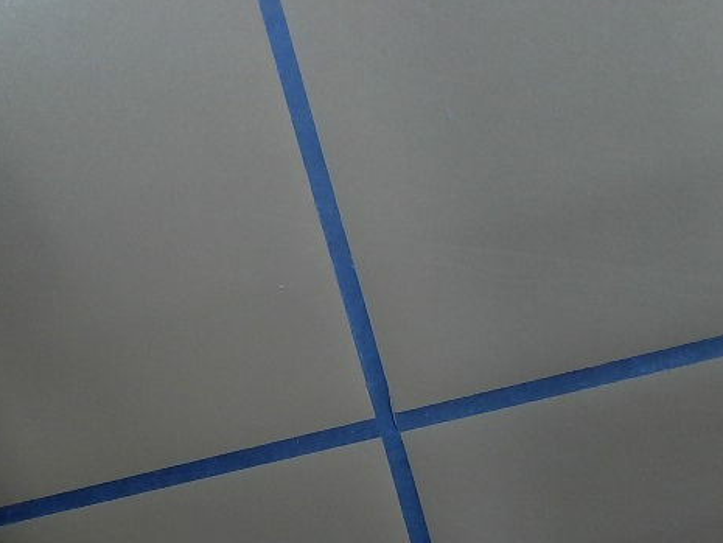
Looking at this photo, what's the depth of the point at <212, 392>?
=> Maybe 35.4 centimetres.
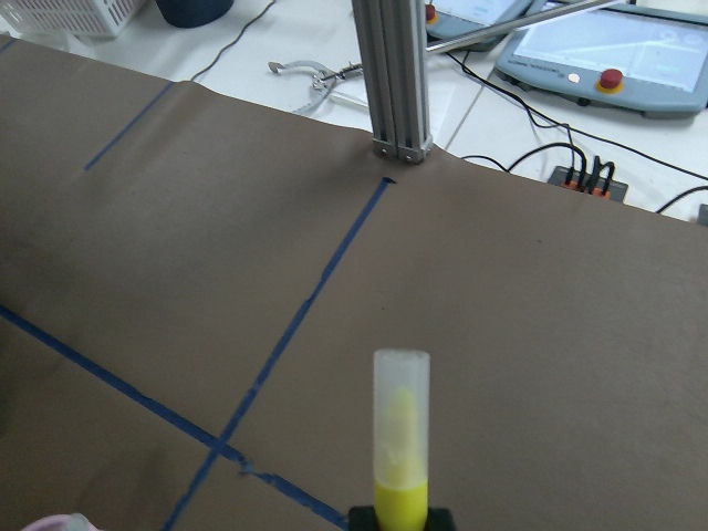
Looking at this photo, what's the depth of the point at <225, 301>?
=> Maybe 54.5 centimetres.
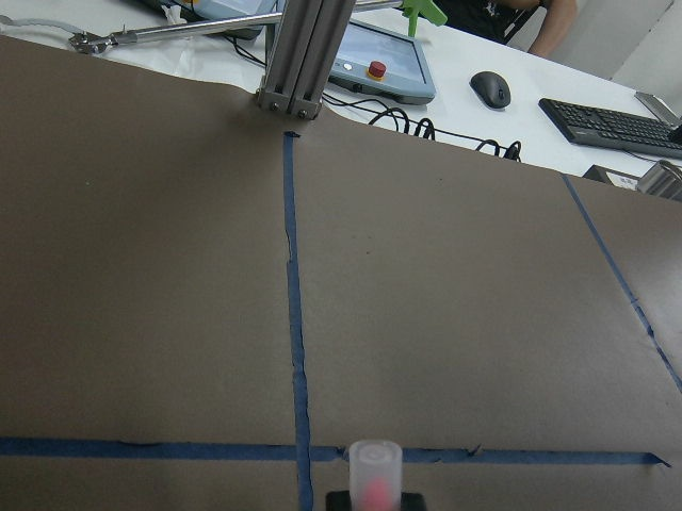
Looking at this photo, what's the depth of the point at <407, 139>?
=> Maybe 61.4 centimetres.
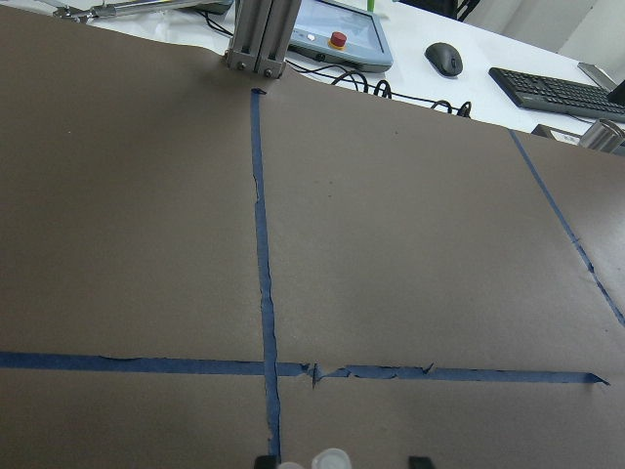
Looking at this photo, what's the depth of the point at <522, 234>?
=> Maybe 53.0 centimetres.
